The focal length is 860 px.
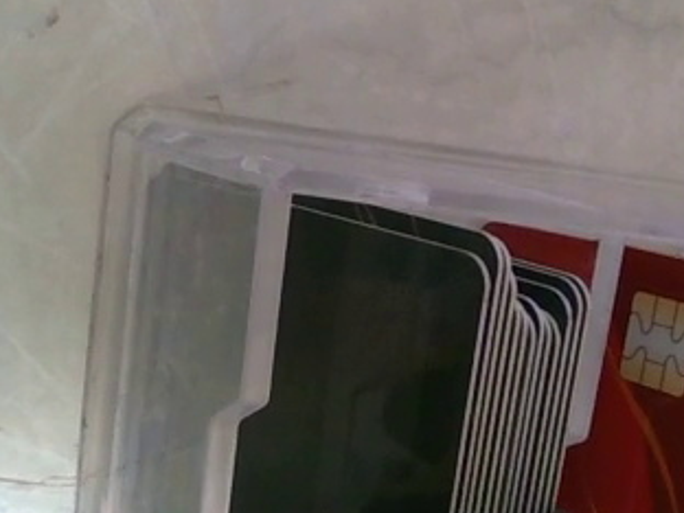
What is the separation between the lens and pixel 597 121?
0.135m

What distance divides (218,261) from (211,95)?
24mm

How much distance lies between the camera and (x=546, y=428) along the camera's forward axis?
0.089m

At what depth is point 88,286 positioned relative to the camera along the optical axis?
126 millimetres

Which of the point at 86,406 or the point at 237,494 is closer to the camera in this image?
the point at 237,494

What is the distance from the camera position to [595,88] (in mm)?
134

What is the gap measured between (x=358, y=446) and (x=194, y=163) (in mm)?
53

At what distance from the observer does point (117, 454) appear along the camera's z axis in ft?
0.433

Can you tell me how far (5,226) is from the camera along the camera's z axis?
0.403 feet

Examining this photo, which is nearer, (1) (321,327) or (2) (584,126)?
(1) (321,327)

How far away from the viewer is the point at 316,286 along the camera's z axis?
8.9 cm

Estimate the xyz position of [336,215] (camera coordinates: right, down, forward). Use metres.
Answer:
(0.000, -0.004, 0.087)

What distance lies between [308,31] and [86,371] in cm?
5.9

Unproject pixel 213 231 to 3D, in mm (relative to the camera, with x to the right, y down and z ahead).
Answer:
(-18, -4, 125)

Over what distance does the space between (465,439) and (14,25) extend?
81 mm

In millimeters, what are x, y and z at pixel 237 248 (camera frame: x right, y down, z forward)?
(-14, -1, 125)

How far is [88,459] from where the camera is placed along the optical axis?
13.1 centimetres

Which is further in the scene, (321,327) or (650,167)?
(650,167)

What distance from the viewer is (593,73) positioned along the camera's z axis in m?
0.133
